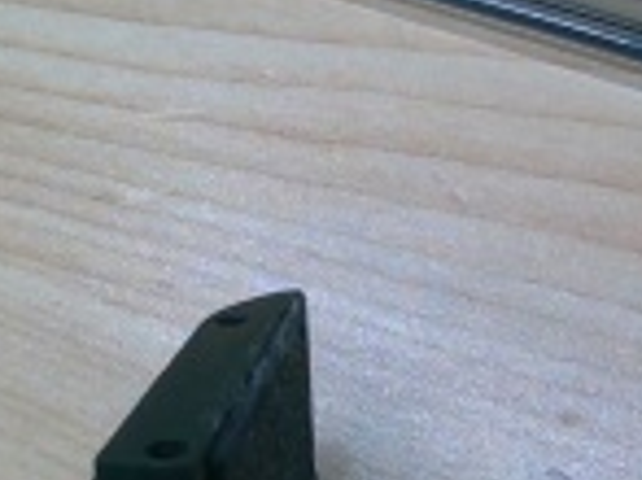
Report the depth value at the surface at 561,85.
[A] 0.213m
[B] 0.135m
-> B
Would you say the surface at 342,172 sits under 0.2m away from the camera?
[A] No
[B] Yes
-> B
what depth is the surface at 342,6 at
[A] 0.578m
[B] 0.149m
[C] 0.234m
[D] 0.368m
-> B
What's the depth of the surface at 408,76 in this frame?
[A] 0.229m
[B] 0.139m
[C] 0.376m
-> B
